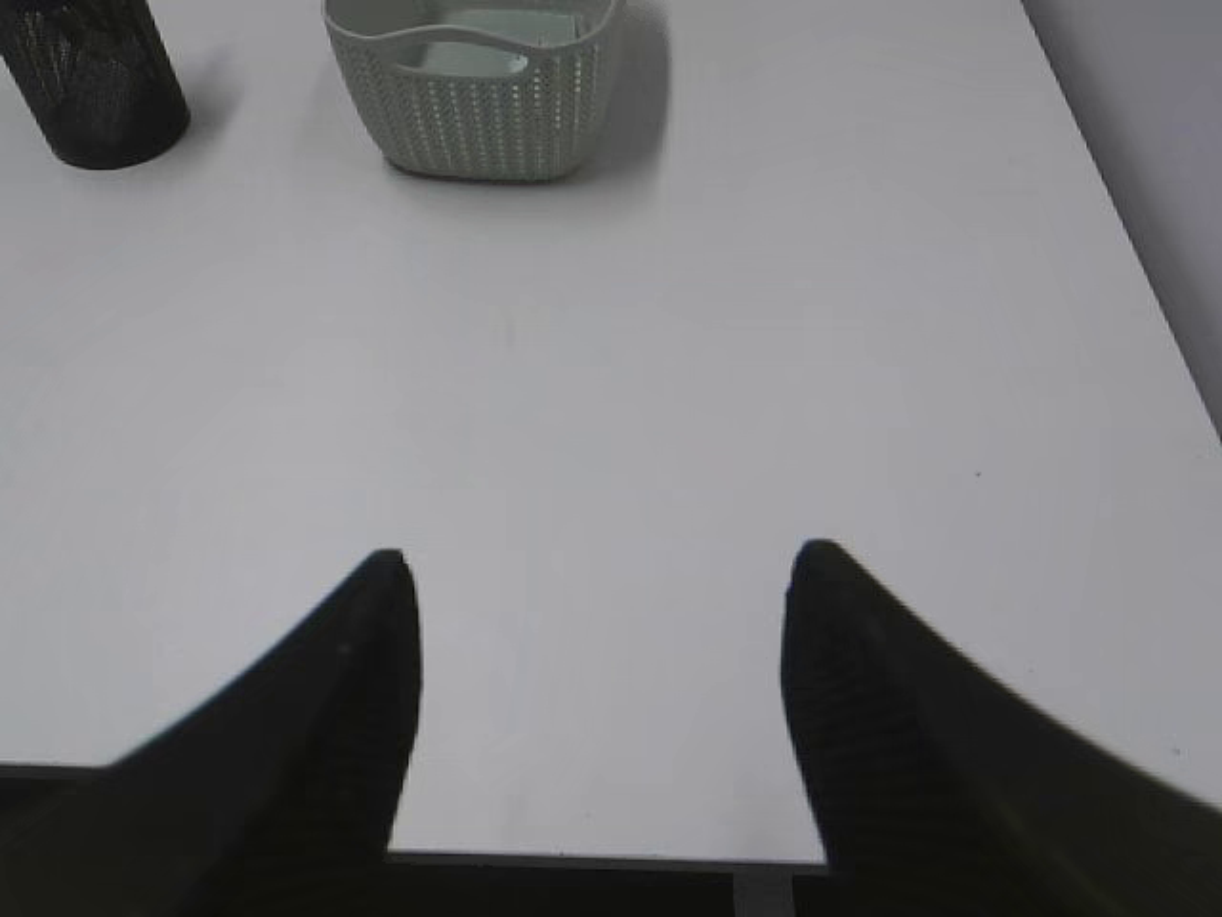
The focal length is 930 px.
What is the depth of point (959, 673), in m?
0.087
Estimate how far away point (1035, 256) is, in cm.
48.1
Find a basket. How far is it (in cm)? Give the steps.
Pixel: (480, 98)
Endpoints: (350, 91), (611, 91)
Size in pixels = 611 - 350 = 261 px
Physical size ≈ 13.4 cm
Distance = focal length × physical size / size in pixels = 930 × 13.4 / 261 = 47.7 cm
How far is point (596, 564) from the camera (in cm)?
37.1
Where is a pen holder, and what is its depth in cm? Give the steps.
Pixel: (86, 79)
Endpoints: (25, 101), (163, 44)
Size in pixels = √((163 - 25)² + (101 - 44)²) = 149 px
Physical size ≈ 7.6 cm
Distance = focal length × physical size / size in pixels = 930 × 7.6 / 149 = 47.4 cm
